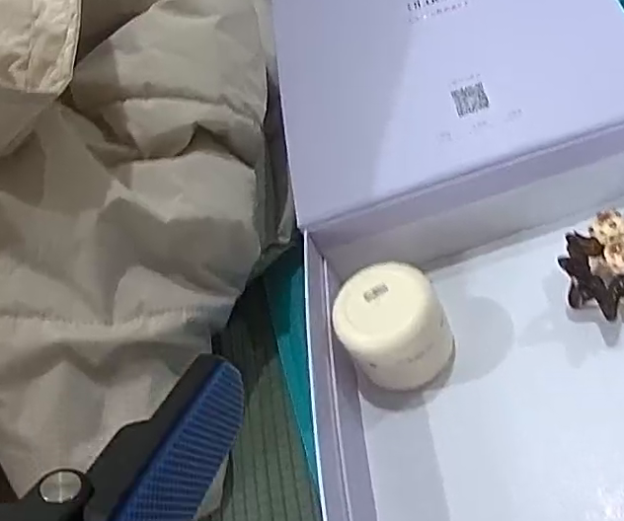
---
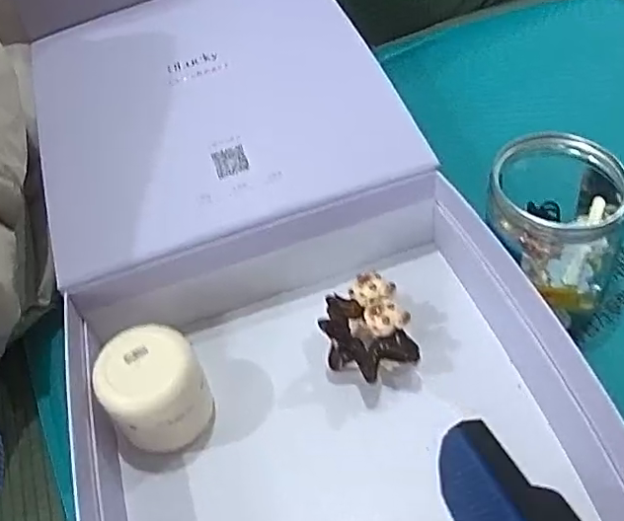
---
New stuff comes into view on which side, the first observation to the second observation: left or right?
right
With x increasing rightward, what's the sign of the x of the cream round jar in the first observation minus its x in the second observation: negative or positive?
positive
